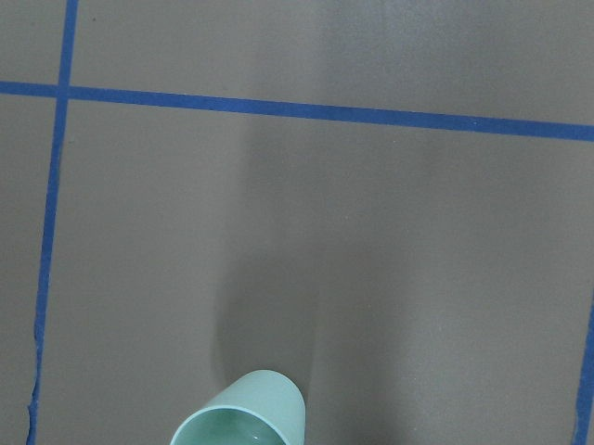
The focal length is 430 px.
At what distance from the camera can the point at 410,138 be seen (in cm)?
29.3

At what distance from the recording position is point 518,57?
11.00 inches

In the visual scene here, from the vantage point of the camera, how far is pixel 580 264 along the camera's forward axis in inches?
10.92

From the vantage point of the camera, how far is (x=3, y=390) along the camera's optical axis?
0.355m

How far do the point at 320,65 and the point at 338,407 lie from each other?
24.4 centimetres

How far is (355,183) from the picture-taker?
0.985ft

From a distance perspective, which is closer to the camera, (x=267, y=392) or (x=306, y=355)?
(x=267, y=392)

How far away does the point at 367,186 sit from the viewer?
29.9cm

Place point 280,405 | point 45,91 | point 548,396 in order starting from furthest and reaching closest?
1. point 45,91
2. point 548,396
3. point 280,405

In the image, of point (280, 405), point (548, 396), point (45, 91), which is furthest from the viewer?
point (45, 91)

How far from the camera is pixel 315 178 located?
305 millimetres

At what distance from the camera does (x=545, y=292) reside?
282mm

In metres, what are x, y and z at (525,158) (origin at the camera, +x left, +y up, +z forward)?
(-0.150, 0.041, 0.281)

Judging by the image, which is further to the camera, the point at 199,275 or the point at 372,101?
the point at 199,275

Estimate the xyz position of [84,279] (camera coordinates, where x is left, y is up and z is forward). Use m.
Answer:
(0.168, -0.046, 0.338)

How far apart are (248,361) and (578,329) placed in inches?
8.90

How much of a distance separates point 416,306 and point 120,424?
248mm

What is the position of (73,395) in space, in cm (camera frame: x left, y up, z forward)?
(18.0, -14.1, 34.3)

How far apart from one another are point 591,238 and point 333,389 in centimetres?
20.0

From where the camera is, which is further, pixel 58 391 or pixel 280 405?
pixel 58 391

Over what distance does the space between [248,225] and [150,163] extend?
0.294 ft

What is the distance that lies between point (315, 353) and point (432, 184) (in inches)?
5.74

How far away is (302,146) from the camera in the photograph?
306mm
